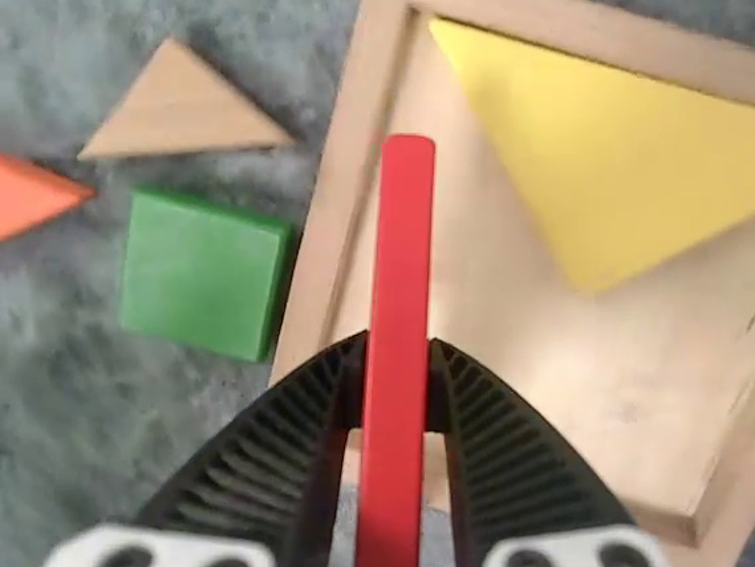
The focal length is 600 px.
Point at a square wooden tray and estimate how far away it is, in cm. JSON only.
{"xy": [346, 167], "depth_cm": 14.3}
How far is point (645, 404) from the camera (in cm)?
15.3
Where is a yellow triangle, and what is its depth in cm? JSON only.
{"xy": [625, 162], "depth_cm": 13.1}
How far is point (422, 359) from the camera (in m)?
0.101
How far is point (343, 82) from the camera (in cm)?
14.0
